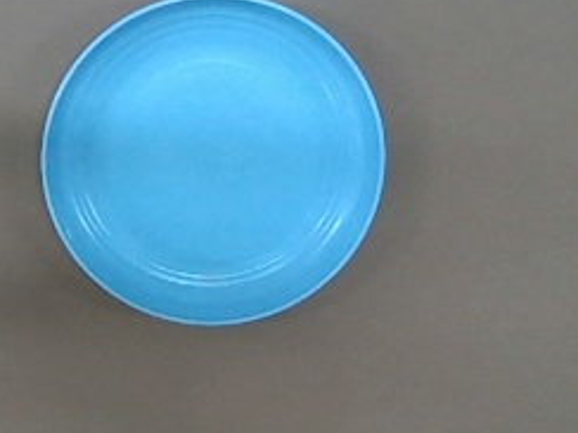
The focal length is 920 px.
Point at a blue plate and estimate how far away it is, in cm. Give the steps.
Location: (214, 140)
Edges: (43, 158), (384, 158)
Span in the image = 384 - 43 = 341 px
Real span ≈ 19.6 cm
Distance = focal length · real span / span in the image = 920 · 19.6 / 341 = 52.9 cm
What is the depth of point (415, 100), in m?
0.542
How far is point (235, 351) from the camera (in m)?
0.585
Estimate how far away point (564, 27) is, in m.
0.531
